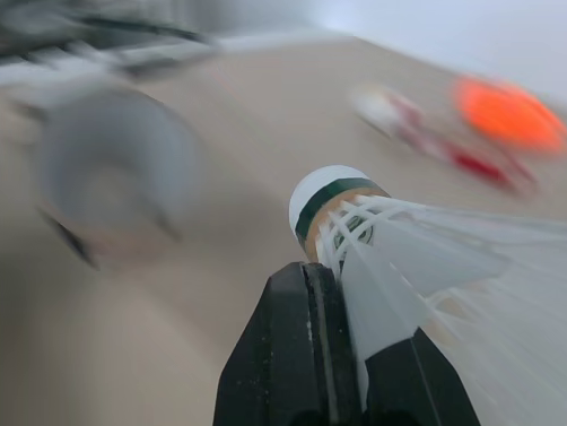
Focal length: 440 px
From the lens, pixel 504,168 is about 40.2 cm away.
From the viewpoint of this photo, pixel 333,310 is 7.0 cm away.
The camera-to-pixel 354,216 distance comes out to 9.9 cm.
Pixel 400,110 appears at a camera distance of 49.7 cm.
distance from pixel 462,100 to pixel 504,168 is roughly 11.9 cm
